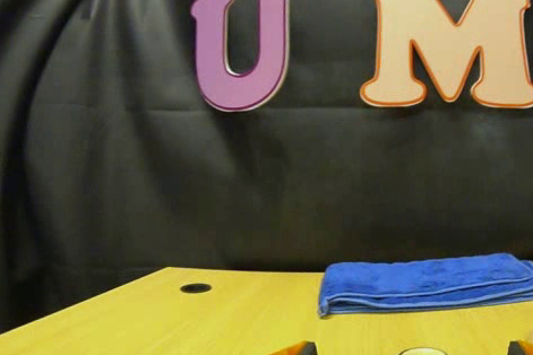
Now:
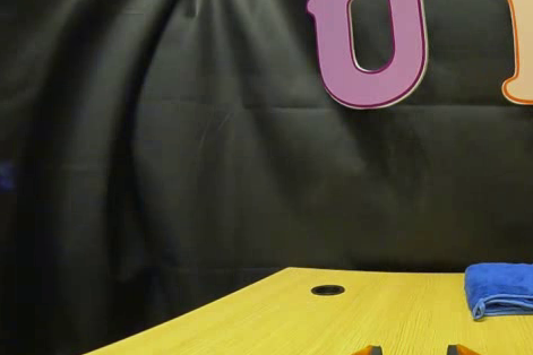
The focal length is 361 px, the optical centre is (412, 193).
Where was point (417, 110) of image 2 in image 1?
[281, 112]
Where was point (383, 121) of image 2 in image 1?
[250, 124]
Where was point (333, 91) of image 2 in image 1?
[206, 93]
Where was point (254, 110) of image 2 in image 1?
[134, 113]
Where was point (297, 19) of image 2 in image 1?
[181, 23]
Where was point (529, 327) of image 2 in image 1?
[369, 325]
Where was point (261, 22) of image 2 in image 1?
[149, 25]
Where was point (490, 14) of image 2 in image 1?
[360, 17]
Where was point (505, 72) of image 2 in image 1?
[365, 75]
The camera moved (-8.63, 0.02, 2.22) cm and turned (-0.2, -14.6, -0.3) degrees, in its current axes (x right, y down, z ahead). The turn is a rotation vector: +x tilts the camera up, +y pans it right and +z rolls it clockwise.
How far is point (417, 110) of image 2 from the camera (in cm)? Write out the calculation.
Same point in image 1: (281, 112)
Lens distortion: too large to triangulate
Estimated depth: about 63.6 cm
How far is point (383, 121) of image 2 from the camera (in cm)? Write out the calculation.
Same point in image 1: (250, 124)
Lens distortion: too large to triangulate
Estimated depth: about 65.0 cm
